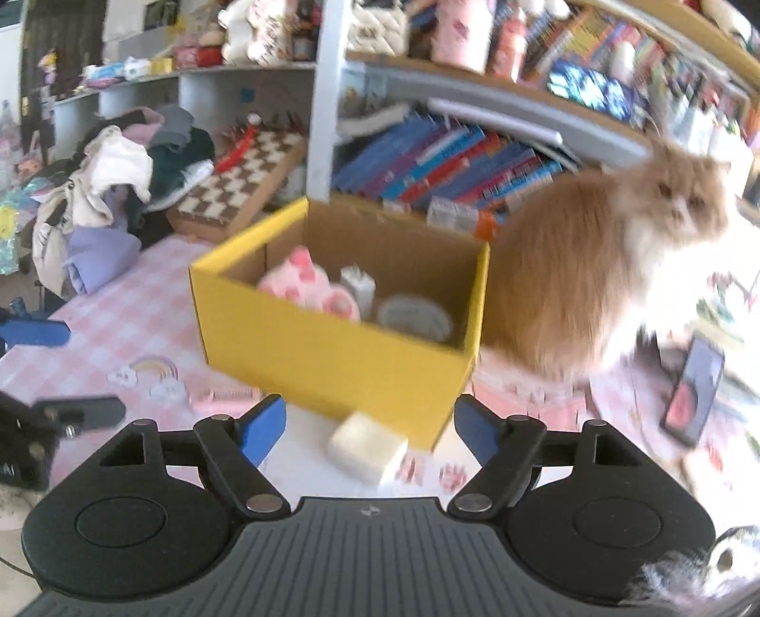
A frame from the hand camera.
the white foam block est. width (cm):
6.0
